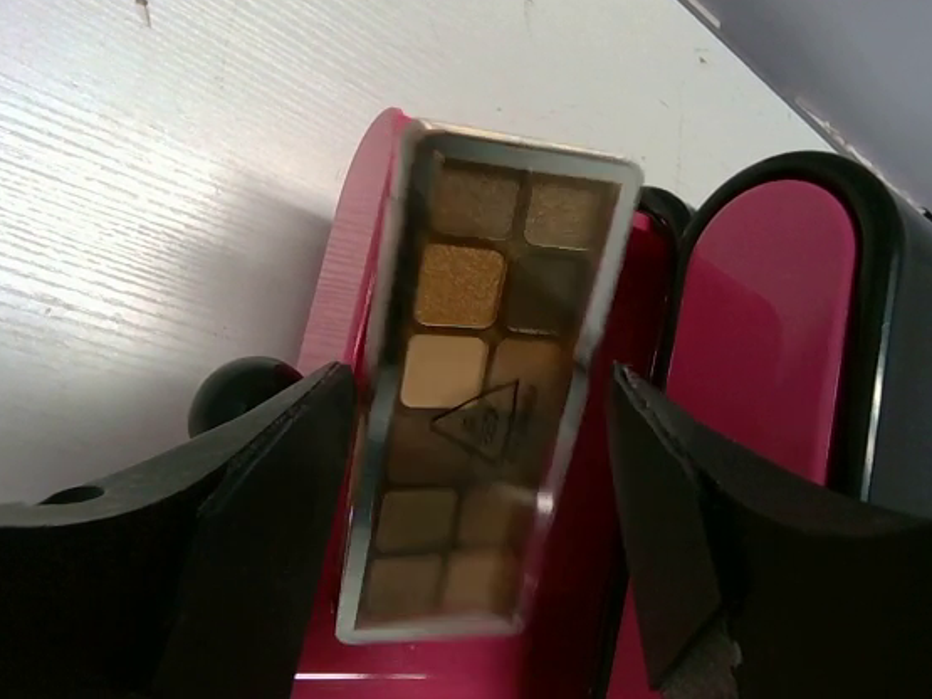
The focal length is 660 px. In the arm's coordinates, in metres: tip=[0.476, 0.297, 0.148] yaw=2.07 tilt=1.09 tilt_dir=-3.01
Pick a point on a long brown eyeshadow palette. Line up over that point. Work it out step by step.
Long brown eyeshadow palette: pixel (507, 229)
Spot straight below the gripper: (478, 380)
Gap right in the image ≈ -0.003 m
Gap up in the image ≈ 0.031 m
Image right, in the arm's axes = (cos(yaw), sin(yaw)) = (cos(2.07), sin(2.07)) = (-0.479, 0.878)
Image up, in the arm's axes = (-sin(yaw), cos(yaw)) = (-0.878, -0.479)
Move = gap right × image right + gap up × image up = -0.003 × (-0.479, 0.878) + 0.031 × (-0.878, -0.479) = (-0.026, -0.017) m
Target = tip + move = (0.476, 0.297) + (-0.026, -0.017) = (0.450, 0.280) m
Length of the move = √((-0.026)² + (-0.017)²) = 0.031 m
Lined up to begin with (within 0.02 m)? 0.031 ≥ 0.02, so no
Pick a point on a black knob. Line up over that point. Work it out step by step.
Black knob: pixel (246, 382)
Spot straight below the gripper: (478, 380)
Gap right in the image ≈ -0.043 m
Gap up in the image ≈ -0.001 m
Image right, in the arm's axes = (cos(yaw), sin(yaw)) = (cos(2.07), sin(2.07)) = (-0.479, 0.878)
Image up, in the arm's axes = (-sin(yaw), cos(yaw)) = (-0.878, -0.479)
Move = gap right × image right + gap up × image up = -0.043 × (-0.479, 0.878) + (-0.001) × (-0.878, -0.479) = (0.021, -0.037) m
Target = tip + move = (0.476, 0.297) + (0.021, -0.037) = (0.497, 0.260) m
Length of the move = √(0.021² + (-0.037)²) = 0.043 m
Lined up to begin with (within 0.02 m)? 0.043 ≥ 0.02, so no
